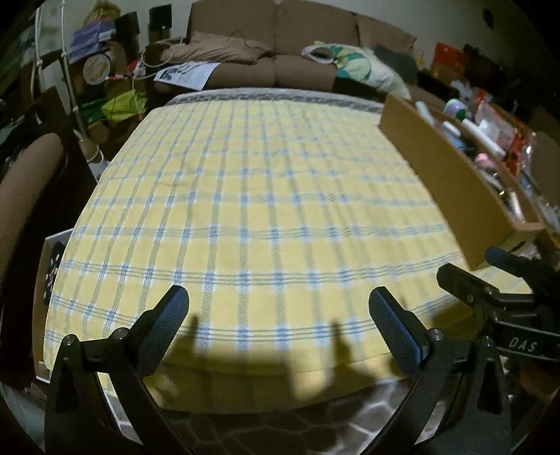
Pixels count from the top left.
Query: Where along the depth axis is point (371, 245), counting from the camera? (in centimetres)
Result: Roughly 20.2 cm.
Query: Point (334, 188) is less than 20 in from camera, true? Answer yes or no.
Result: Yes.
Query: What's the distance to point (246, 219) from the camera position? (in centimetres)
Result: Roughly 21.0 cm.
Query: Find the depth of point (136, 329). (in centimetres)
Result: Roughly 6.4 cm.
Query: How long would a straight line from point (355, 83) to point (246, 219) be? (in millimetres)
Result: Roughly 1038 mm.
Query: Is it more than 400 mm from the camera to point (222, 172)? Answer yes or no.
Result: No.
